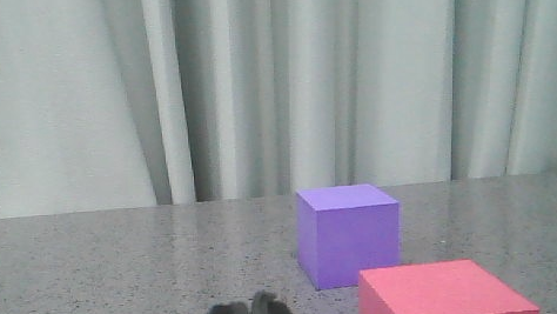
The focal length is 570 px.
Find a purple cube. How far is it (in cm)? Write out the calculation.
Pixel: (348, 224)
Endpoints: (299, 238), (399, 234)
Apparent span = sqrt((399 - 299)^2 + (238 - 234)^2) = 100 px
Actual span: about 7.4 cm
Depth = focal length * actual span / apparent span = 570 * 7.4 / 100 = 42.2 cm
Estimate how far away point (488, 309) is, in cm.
24.3
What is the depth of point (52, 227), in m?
0.600
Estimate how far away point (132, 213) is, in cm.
63.1
